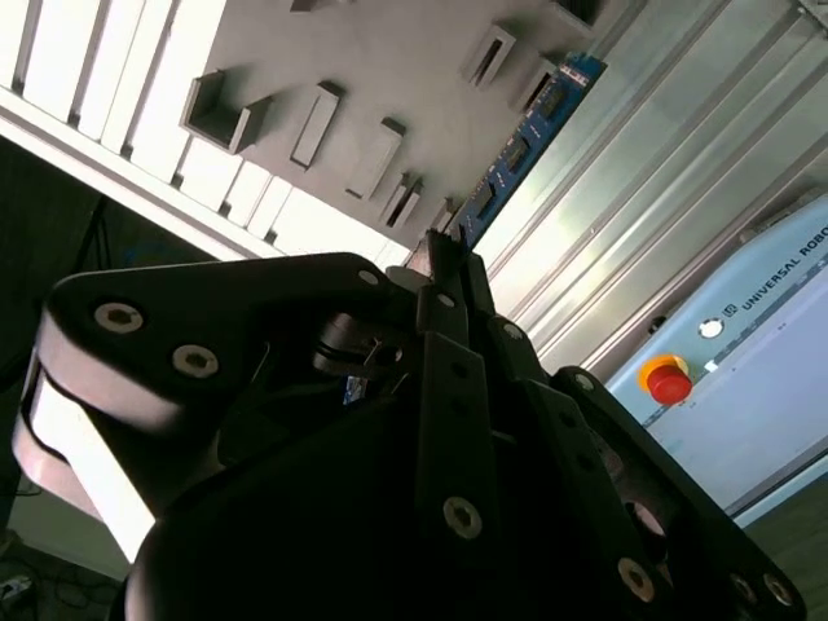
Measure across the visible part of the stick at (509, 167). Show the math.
True size ≈ 6.2 cm
Endpoints: (464, 230), (590, 55)
Apparent size = √((590 − 464)² + (230 − 55)²) = 216 px
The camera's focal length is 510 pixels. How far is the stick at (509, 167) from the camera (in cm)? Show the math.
Depth = focal length × true size / apparent size = 510 × 6.2 / 216 = 14.6 cm
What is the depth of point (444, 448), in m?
0.076
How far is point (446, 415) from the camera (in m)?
0.084
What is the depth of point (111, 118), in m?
0.362
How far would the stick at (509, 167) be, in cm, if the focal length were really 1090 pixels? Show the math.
Depth = focal length × true size / apparent size = 1090 × 6.2 / 216 = 31.3 cm
